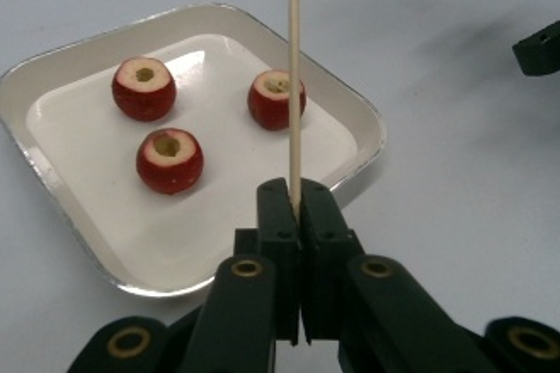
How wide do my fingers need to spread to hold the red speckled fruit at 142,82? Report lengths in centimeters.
2.9 cm
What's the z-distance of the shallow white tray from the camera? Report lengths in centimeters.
15.5 cm
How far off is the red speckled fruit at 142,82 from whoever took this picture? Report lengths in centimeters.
17.9 cm
